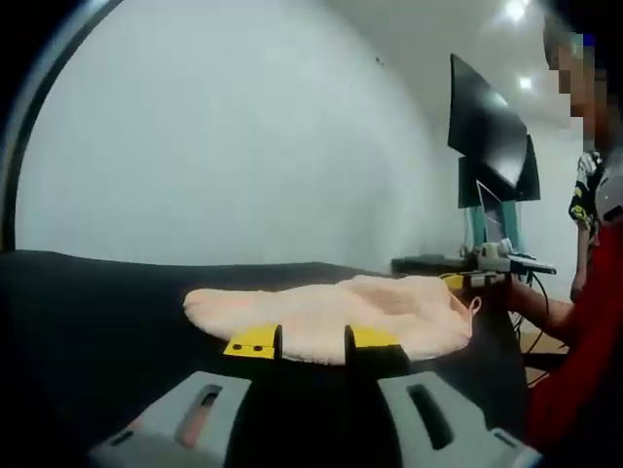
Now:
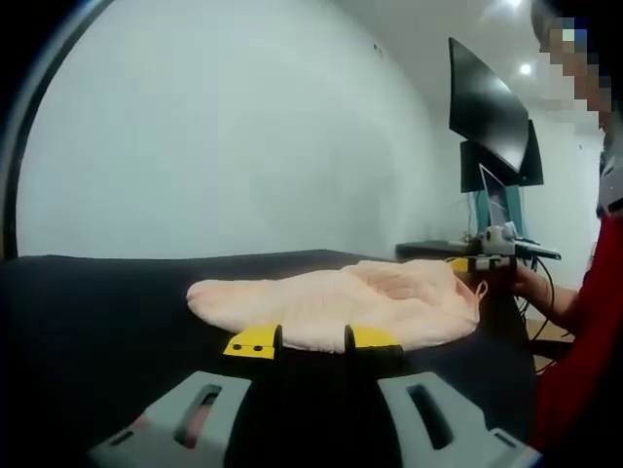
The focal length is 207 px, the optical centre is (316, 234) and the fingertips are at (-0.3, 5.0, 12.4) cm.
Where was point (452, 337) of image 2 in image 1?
[444, 351]
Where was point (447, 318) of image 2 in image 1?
[441, 332]
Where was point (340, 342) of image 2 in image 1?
[335, 352]
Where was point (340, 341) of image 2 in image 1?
[336, 351]
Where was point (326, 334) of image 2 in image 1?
[321, 348]
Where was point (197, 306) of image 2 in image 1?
[193, 315]
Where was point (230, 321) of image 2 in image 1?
[226, 330]
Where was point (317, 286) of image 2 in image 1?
[313, 299]
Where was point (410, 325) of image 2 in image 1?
[405, 338]
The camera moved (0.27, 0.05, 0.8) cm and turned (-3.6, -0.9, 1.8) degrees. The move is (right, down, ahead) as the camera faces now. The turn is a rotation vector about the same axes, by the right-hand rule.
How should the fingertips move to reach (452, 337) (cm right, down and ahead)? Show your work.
Same point in image 1: (444, 351)
Lens distortion: too large to triangulate
Depth by eye ≈ 15.9 cm
Right of the camera ≈ 13.9 cm
Down from the camera ≈ 10.6 cm
From the fingertips = (right, down, depth) - fingertips = (13.9, 10.6, 15.9) - (-0.3, 5.0, 12.4) = (14.2, 5.6, 3.5) cm
Between the fingers? no
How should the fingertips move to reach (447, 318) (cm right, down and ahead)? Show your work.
Same point in image 1: (441, 332)
Lens distortion: too large to triangulate
Depth by eye ≈ 18.5 cm
Right of the camera ≈ 14.7 cm
Down from the camera ≈ 9.5 cm
From the fingertips = (right, down, depth) - fingertips = (14.7, 9.5, 18.5) - (-0.3, 5.0, 12.4) = (15.0, 4.5, 6.1) cm
Between the fingers? no
